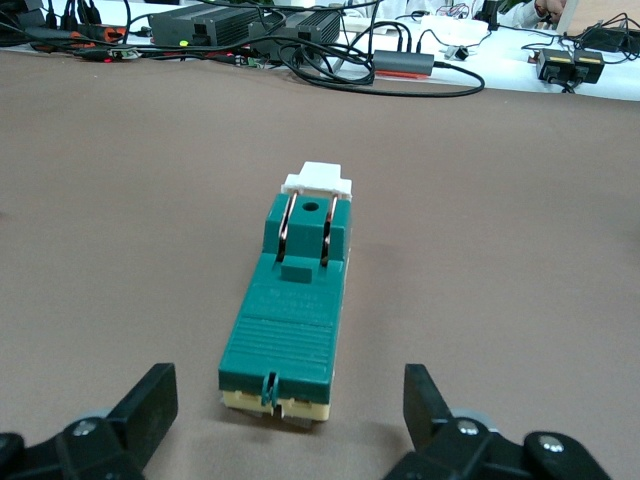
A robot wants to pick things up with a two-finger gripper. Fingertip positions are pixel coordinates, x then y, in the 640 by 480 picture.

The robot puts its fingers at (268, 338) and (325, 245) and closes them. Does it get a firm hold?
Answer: No

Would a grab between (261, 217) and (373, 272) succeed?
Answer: Yes

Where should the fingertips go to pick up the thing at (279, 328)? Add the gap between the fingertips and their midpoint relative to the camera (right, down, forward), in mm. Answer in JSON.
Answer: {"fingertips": [[239, 276], [364, 289]], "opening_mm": 65, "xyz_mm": [-11, 20, 200]}

